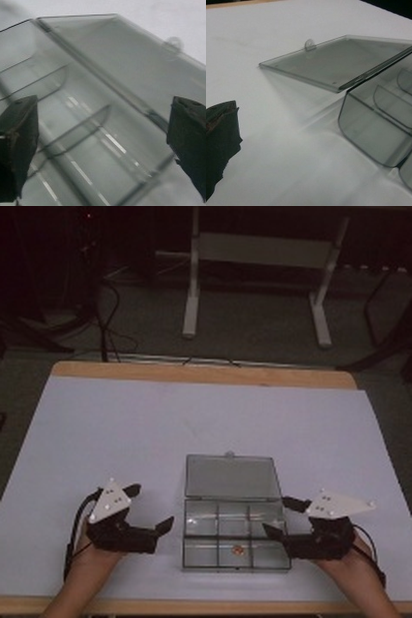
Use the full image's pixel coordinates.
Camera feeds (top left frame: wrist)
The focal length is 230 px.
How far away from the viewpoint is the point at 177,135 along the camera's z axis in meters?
0.095

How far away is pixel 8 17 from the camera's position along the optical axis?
299mm

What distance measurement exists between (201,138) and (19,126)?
0.062 metres

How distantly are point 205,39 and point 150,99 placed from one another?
126 millimetres

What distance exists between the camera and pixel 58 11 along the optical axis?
311 mm

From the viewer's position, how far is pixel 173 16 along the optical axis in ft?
1.033

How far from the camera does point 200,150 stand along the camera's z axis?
0.081m

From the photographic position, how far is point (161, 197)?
16.2 cm

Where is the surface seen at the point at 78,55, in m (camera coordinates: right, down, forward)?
(-0.021, -0.039, 0.184)

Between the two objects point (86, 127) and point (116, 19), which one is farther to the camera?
point (116, 19)

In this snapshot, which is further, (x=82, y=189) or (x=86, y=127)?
(x=86, y=127)

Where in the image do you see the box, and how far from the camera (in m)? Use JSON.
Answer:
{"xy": [53, 110], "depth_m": 0.201}

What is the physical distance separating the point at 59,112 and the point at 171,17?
0.213m

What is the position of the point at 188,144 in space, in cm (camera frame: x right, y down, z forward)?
(3.2, 1.5, 8.7)

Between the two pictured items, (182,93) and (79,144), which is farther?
(182,93)

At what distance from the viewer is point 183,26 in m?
0.300

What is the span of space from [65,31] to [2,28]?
0.083m

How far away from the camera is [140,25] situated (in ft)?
0.975
